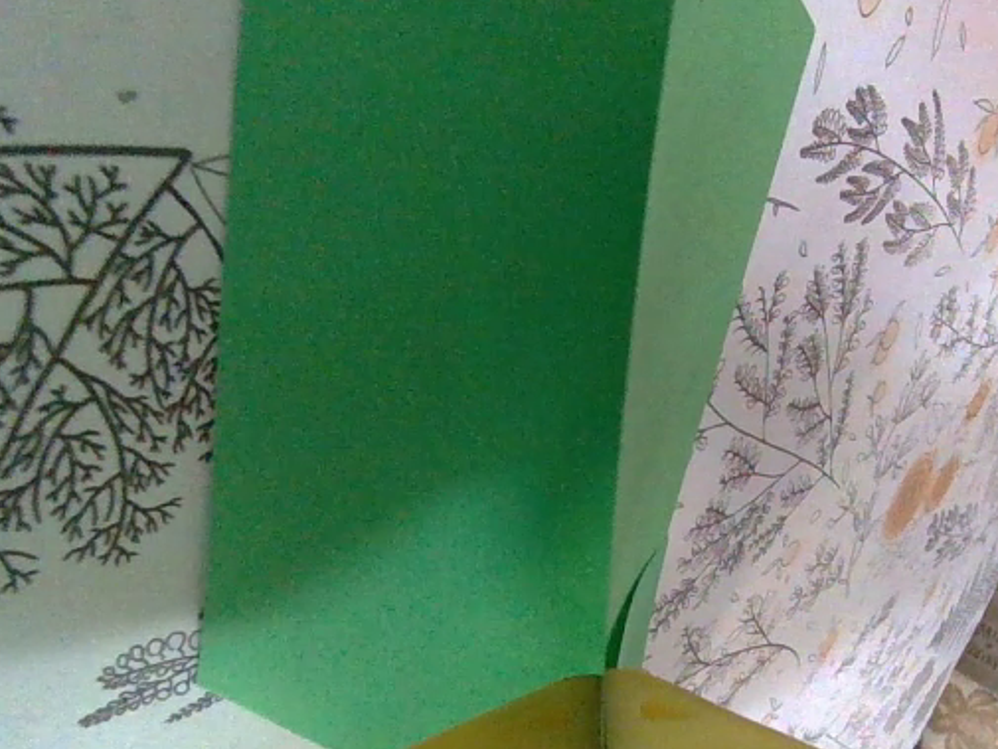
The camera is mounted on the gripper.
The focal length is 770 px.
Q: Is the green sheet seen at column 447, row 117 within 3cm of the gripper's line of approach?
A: No
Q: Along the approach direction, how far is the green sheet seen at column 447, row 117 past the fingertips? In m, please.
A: 0.006m in the pointing direction.
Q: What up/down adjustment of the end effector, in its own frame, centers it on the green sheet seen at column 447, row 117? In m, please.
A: You'd move 0.067m up.
